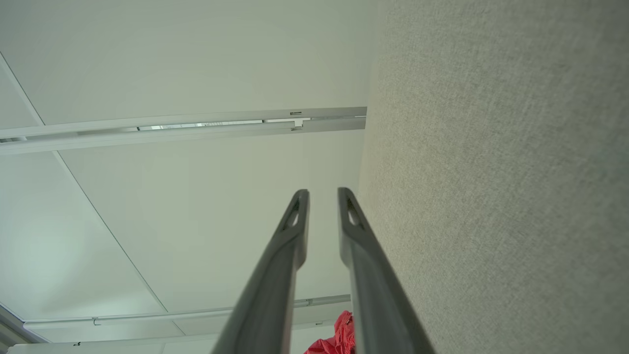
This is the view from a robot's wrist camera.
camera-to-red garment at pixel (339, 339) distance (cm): 59.2
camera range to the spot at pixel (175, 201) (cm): 83.9
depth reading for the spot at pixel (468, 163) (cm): 17.9
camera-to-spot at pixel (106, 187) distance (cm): 77.3
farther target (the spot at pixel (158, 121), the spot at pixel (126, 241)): spot at pixel (126, 241)
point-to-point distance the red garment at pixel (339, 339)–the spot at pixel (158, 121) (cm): 76.3
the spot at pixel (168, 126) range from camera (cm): 70.3
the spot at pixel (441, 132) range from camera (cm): 21.0
